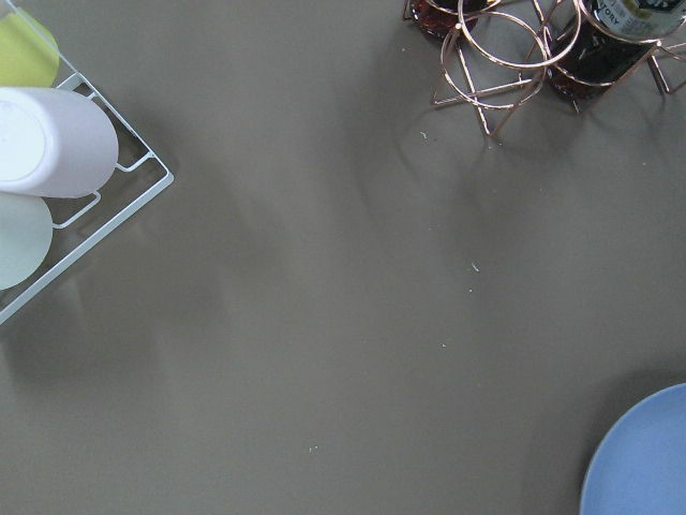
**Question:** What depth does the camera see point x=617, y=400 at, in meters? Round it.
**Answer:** I'd estimate 0.41 m.

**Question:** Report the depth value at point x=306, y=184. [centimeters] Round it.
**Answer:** 44 cm from the camera.

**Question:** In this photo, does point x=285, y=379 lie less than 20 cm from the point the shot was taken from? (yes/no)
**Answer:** No

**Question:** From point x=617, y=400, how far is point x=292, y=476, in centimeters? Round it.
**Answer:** Around 27 cm, point to point.

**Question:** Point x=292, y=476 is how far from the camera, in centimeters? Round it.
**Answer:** Estimated at 39 cm.

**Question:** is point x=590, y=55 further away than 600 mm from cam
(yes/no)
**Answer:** No

